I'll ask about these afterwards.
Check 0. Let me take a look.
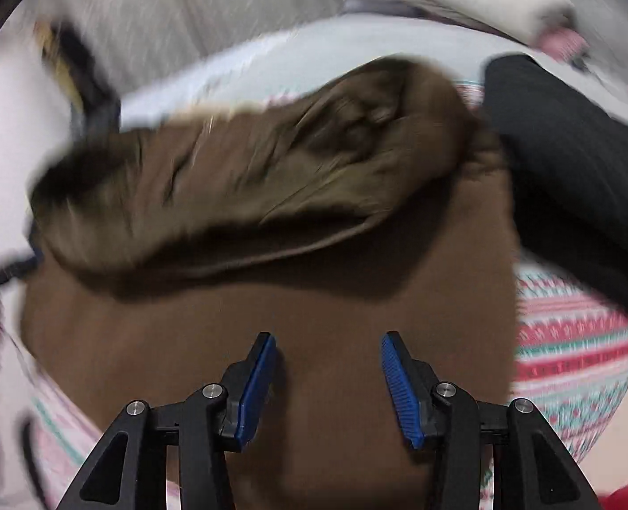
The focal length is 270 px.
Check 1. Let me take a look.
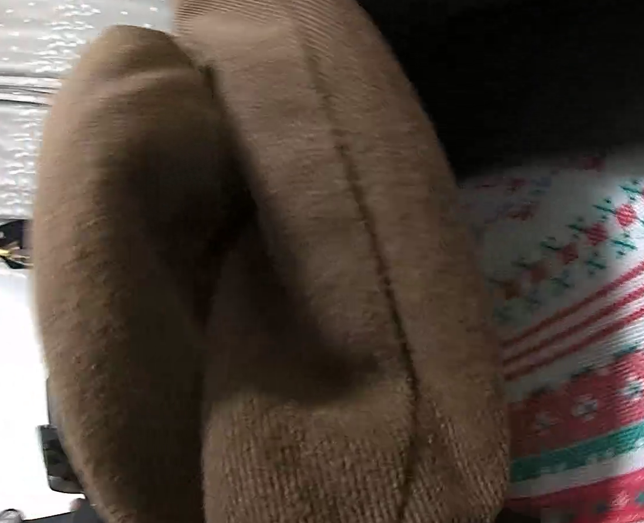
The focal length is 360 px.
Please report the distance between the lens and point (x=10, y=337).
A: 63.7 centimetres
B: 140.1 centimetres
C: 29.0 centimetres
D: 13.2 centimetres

B

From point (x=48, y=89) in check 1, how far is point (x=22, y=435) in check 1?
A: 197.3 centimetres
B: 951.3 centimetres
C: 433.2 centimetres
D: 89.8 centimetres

A

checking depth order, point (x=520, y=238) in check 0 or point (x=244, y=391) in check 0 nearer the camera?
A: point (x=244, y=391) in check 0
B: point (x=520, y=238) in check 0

A

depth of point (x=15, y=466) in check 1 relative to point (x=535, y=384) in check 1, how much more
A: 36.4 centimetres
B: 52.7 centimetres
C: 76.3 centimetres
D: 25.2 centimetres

C

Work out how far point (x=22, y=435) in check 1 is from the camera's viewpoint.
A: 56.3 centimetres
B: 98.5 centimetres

B

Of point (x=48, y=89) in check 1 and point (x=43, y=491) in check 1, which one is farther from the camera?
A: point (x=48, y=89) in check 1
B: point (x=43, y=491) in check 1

A

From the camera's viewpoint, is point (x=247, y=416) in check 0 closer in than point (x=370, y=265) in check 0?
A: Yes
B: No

A

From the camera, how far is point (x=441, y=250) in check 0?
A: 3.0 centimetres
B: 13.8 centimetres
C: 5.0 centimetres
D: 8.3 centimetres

B

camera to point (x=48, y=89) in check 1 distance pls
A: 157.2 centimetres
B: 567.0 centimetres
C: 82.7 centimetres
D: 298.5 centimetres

A

